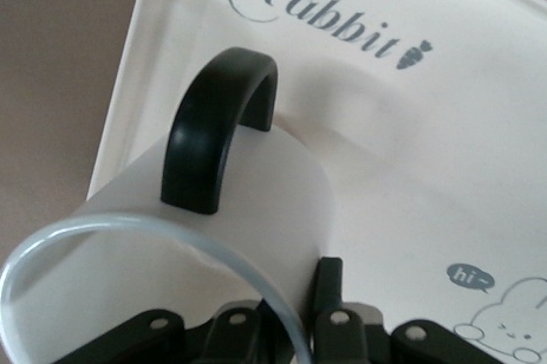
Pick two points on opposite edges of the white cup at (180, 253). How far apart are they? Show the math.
True size ≈ 8.1 cm
Endpoints: (25, 239), (315, 267)
Apparent size = sqrt((315 - 25)^2 + (267 - 239)^2) = 291 px
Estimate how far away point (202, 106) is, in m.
0.11
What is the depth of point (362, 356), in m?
0.10
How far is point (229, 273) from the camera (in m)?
0.20
